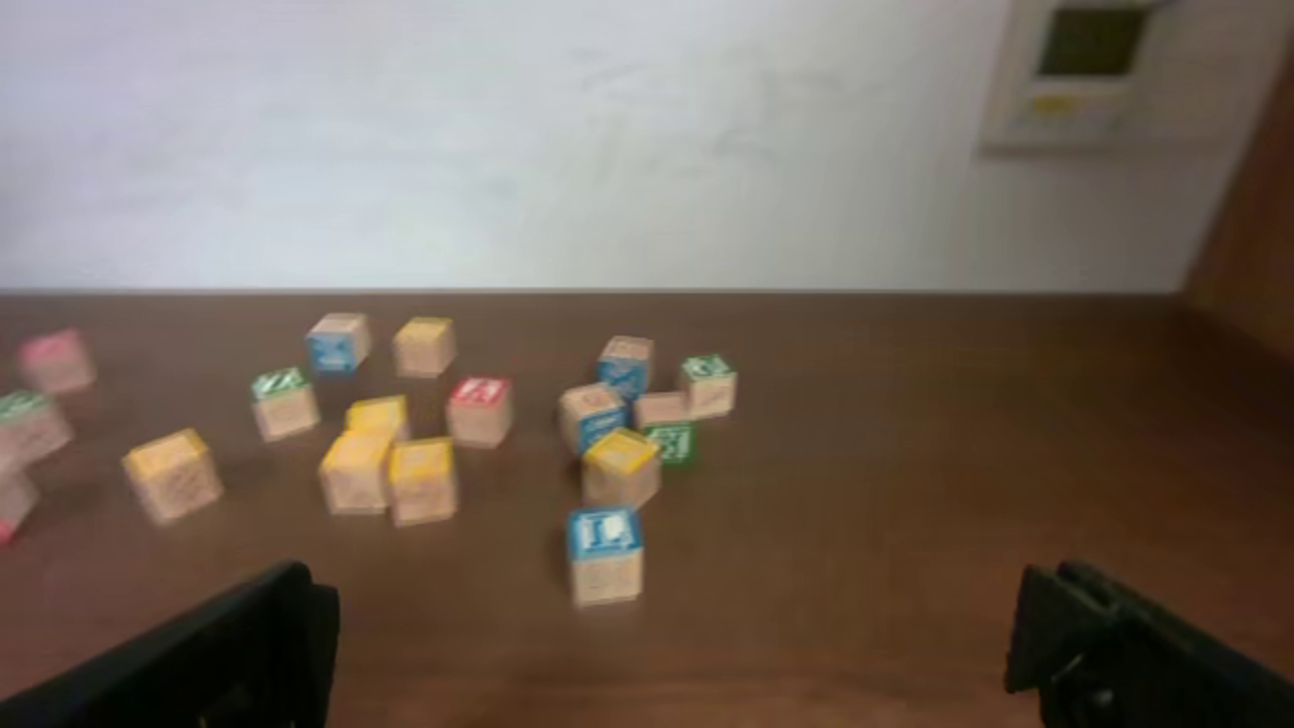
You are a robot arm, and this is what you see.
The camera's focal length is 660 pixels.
The block near 603,534 less wide than 0.021 meters? True or false?
=> false
Where along the depth axis is the block near 603,534, counting from the camera? Give it in m.
=> approximately 0.303 meters
